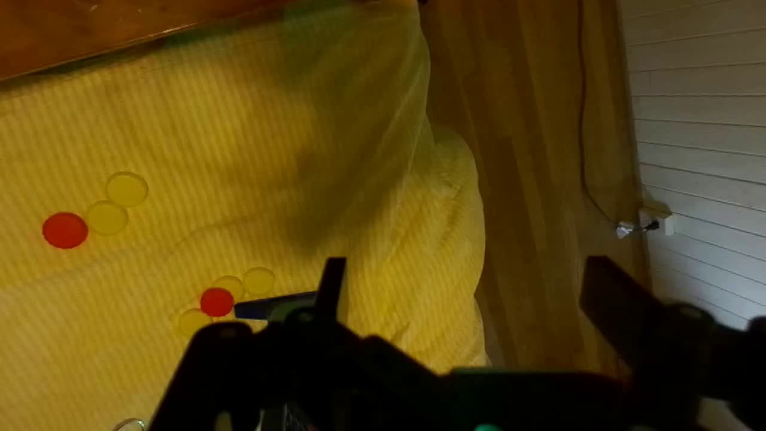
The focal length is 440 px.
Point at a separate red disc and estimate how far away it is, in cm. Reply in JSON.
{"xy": [64, 230], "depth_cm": 38.7}
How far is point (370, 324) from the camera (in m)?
0.461
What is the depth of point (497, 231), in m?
1.436
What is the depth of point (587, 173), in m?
1.486
